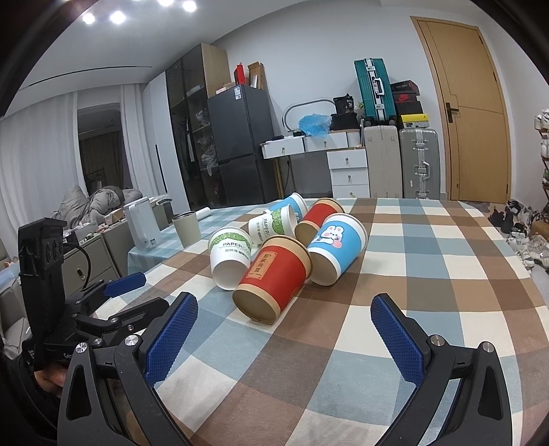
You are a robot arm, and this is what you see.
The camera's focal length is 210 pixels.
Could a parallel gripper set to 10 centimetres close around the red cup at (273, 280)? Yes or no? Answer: yes
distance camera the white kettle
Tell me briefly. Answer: Around 83.8 centimetres.
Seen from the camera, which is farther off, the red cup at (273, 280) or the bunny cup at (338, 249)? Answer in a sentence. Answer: The bunny cup is farther.
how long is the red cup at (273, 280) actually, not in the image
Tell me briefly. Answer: Best guess, 10.8 centimetres.
